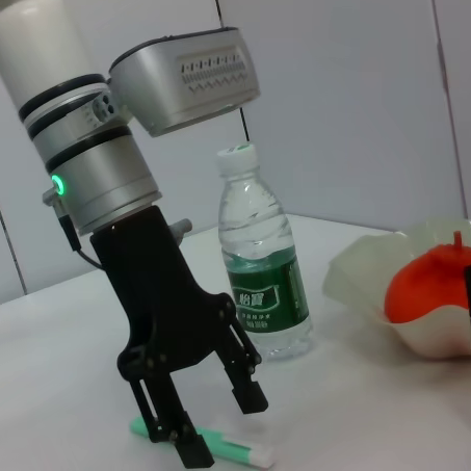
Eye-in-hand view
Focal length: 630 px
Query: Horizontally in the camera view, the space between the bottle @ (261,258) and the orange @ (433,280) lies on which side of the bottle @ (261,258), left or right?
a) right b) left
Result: a)
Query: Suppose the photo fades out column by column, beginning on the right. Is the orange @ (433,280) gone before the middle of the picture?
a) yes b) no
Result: a)
